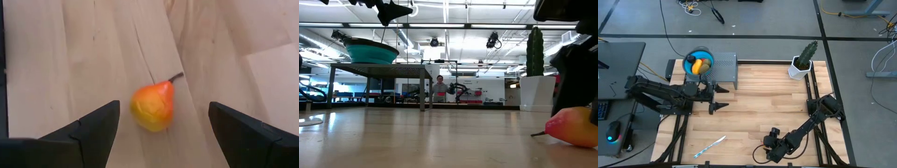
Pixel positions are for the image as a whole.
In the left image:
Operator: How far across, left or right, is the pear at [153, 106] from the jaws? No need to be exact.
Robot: Left: 1cm
